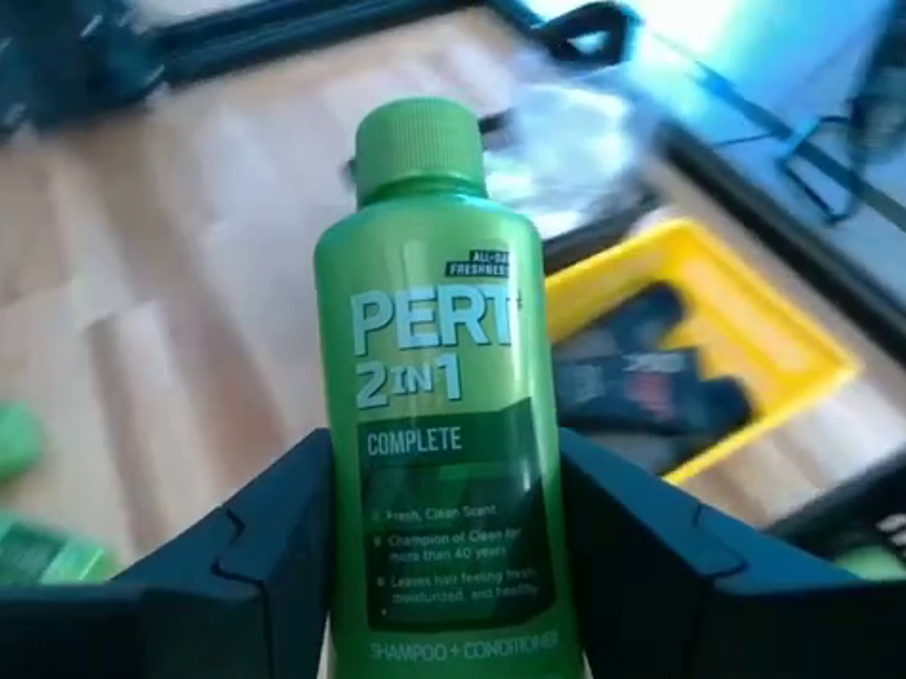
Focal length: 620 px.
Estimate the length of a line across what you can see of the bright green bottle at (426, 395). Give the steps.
Real span ~ 3.3 cm
Edges: (329, 400), (552, 389)
Apparent span = sqrt((552 - 329)**2 + (400 - 389)**2) = 223 px
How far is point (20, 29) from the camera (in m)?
0.450
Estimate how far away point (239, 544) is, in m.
0.065
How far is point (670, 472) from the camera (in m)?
0.289
